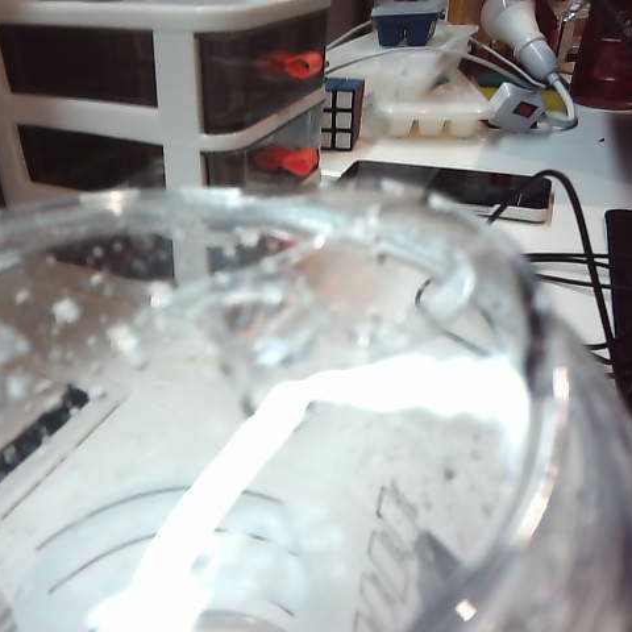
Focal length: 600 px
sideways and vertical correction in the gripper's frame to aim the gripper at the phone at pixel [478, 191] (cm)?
Right by 19.5 cm and down by 6.2 cm.
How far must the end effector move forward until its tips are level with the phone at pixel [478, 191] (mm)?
395 mm.
